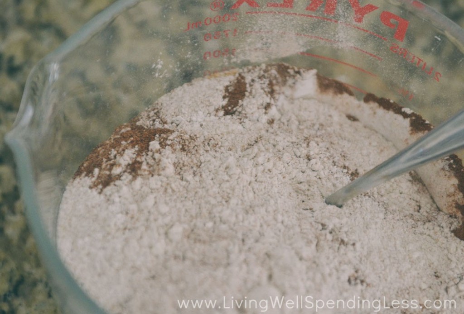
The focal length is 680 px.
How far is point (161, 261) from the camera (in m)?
0.237
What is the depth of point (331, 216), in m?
0.249
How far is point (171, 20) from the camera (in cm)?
28.5
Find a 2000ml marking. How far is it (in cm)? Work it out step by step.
Position in the image: (212, 21)
Opposite edges: (184, 30), (238, 15)
Apparent span = √((238 - 184)² + (30 - 15)²) = 56 px
Actual span ≈ 2.4 cm
Distance from the camera = focal length × actual span / apparent span = 680 × 2.4 / 56 = 29.1 cm
